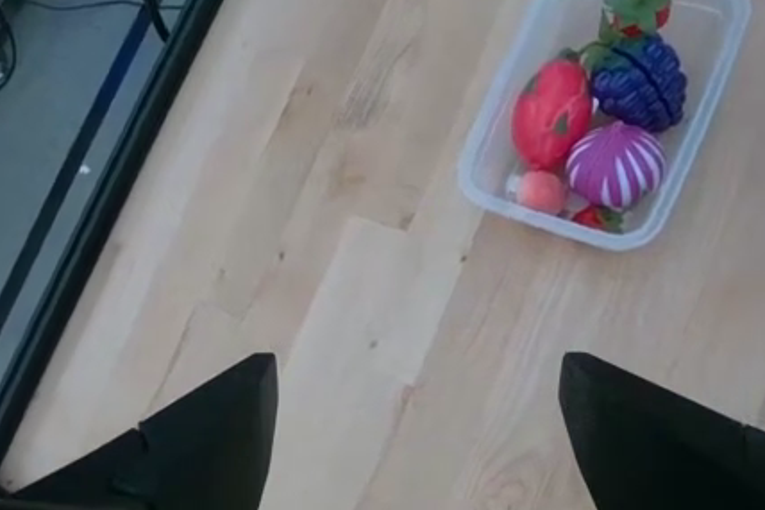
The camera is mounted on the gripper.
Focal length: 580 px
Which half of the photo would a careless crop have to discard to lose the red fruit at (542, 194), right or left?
right

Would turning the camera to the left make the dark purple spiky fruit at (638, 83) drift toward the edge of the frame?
yes

